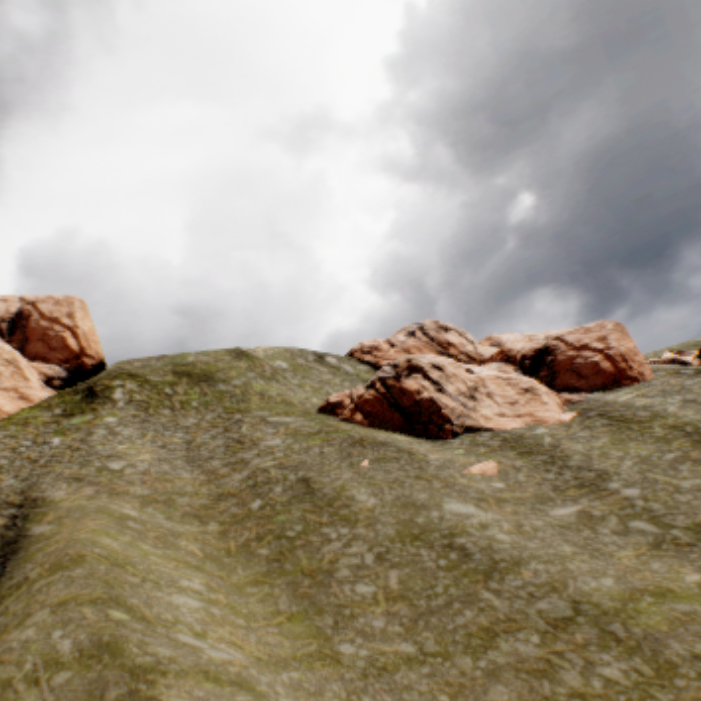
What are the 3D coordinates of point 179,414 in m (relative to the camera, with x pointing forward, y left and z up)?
(49.95, 13.69, -5.35)

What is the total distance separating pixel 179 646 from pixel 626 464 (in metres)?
25.6

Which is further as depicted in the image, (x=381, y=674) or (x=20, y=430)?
(x=20, y=430)

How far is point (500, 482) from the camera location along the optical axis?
34772 mm

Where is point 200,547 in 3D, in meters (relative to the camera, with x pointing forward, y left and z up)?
(28.18, 6.83, -9.09)

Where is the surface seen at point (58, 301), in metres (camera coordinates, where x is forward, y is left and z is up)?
(60.26, 27.94, 4.36)

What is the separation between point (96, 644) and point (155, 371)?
1687 inches

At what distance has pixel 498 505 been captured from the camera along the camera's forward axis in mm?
31133

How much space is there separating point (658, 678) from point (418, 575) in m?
9.17

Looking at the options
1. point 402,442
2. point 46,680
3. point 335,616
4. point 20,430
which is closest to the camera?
point 46,680

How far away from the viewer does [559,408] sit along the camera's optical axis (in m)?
44.5

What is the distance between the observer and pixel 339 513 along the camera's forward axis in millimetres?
30643

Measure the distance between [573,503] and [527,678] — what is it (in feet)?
43.9

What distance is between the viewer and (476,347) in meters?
73.5

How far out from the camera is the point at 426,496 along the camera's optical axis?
31.8 metres

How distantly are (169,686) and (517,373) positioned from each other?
129 ft

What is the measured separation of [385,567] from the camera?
85.1ft

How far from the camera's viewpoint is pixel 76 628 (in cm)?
1769

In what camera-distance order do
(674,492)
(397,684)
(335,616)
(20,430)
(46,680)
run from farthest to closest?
(20,430)
(674,492)
(335,616)
(397,684)
(46,680)

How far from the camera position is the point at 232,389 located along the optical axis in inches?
2145

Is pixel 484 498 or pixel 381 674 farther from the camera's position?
pixel 484 498

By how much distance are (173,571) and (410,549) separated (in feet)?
32.6

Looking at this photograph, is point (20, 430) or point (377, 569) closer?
point (377, 569)
